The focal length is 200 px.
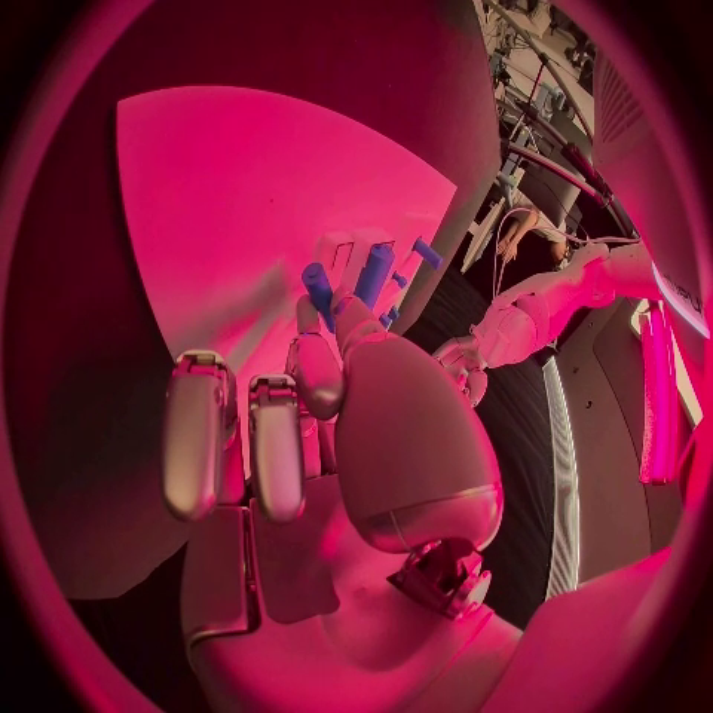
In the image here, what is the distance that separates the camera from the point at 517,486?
1023 mm

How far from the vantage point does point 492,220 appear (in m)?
1.142

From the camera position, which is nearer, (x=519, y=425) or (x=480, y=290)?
(x=519, y=425)

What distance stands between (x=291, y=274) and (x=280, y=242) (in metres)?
0.025

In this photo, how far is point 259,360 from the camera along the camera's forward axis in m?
0.157

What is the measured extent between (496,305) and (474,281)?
2194 mm

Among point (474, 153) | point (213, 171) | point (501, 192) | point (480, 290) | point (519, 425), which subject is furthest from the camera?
point (480, 290)

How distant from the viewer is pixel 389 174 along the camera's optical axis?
13.8cm

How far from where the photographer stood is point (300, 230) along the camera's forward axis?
0.370 ft

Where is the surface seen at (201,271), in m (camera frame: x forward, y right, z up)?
(0.077, -0.073, 0.033)

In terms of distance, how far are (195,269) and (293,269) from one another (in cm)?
6.6

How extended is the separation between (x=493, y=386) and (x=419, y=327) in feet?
2.648

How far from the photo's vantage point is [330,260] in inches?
5.43

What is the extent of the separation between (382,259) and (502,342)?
0.293 metres

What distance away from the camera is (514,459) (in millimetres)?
1131

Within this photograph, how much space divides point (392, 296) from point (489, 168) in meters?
0.411

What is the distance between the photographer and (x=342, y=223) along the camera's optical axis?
0.137 m

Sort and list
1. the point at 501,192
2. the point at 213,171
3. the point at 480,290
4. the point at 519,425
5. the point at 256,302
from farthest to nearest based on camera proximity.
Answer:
the point at 480,290, the point at 519,425, the point at 501,192, the point at 256,302, the point at 213,171

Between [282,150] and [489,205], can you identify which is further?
[489,205]

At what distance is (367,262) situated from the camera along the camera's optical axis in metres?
0.159

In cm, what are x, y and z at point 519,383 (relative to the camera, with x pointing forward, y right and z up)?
(161.7, 174.1, -23.4)

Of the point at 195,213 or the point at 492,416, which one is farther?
the point at 492,416

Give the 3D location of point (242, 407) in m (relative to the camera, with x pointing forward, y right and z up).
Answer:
(0.169, -0.102, -0.039)
